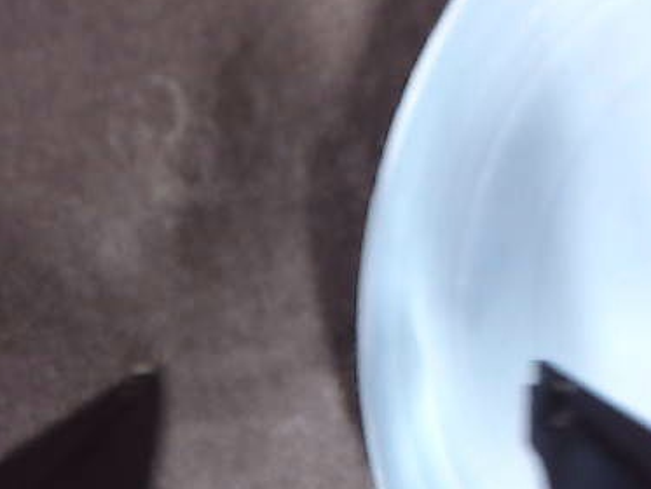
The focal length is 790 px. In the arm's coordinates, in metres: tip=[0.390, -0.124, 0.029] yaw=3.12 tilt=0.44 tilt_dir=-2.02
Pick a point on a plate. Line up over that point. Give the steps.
Plate: pixel (634, 184)
Spot straight below the gripper: (325, 372)
Offset right in the picture: about 0.063 m
Offset up in the picture: about 0.037 m
Picture right, in the arm's axes = (cos(yaw), sin(yaw)) = (cos(3.12), sin(3.12)) = (-1.000, 0.022)
Picture up, in the arm's axes = (-sin(yaw), cos(yaw)) = (-0.022, -1.000)
Move = offset right * picture right + offset up * picture up = 0.063 * (-1.000, 0.022) + 0.037 * (-0.022, -1.000) = (-0.064, -0.036) m
Target = tip + move = (0.390, -0.124) + (-0.064, -0.036) = (0.326, -0.160) m
Distance to move = sqrt((-0.064)^2 + (-0.036)^2) = 0.073 m
Lined up to begin with (within 0.02 m)? 0.073 >= 0.02, so no
